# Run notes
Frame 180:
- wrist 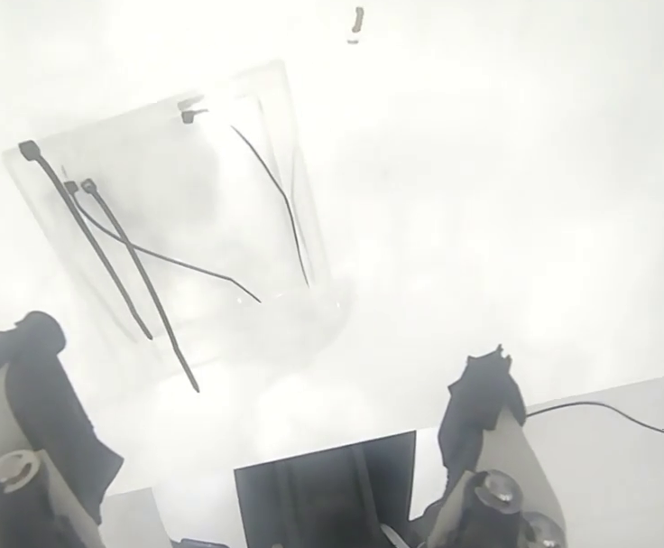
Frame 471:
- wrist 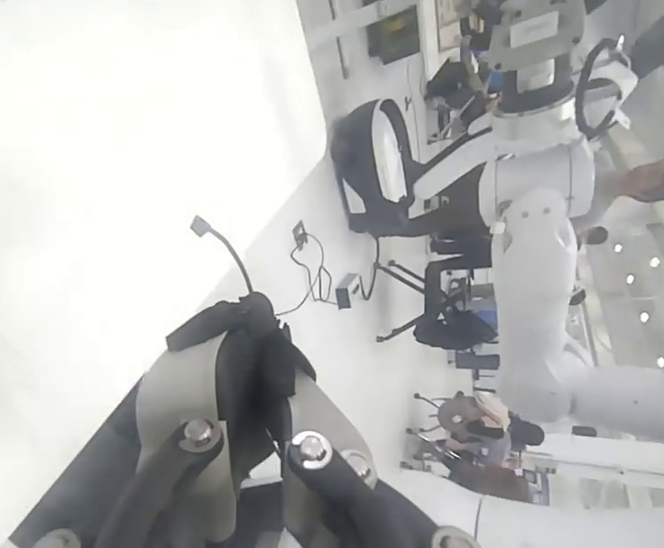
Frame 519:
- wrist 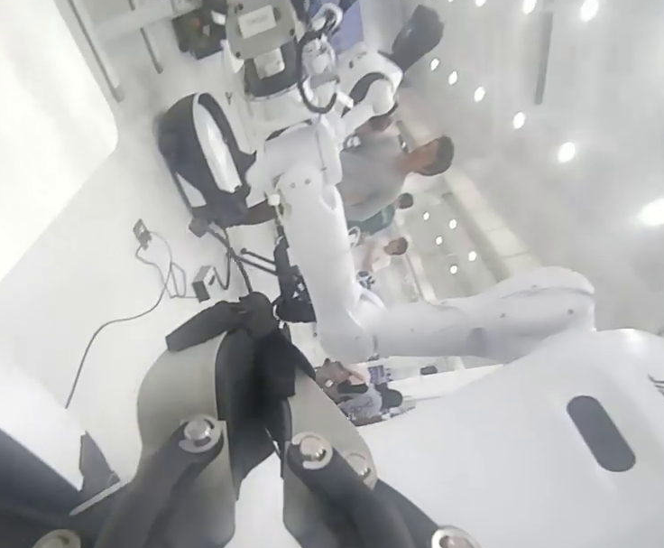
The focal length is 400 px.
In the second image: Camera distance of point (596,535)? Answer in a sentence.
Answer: I'd say 0.360 m.
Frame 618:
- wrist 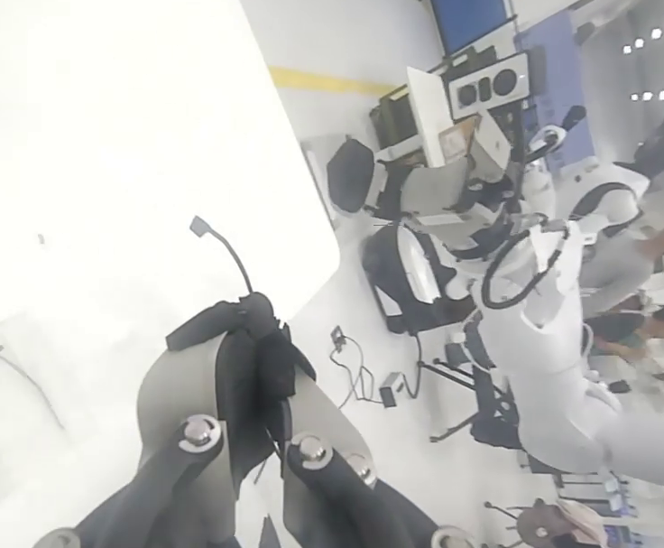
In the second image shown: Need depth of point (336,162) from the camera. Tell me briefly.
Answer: About 2.456 m.
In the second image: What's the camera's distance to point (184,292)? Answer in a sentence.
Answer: That's 0.339 m.
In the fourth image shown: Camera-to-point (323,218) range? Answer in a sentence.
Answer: I'd say 0.755 m.
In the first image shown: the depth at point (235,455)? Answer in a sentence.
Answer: Its depth is about 0.220 m.
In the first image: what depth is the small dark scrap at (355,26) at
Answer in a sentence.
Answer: I'd estimate 0.183 m.
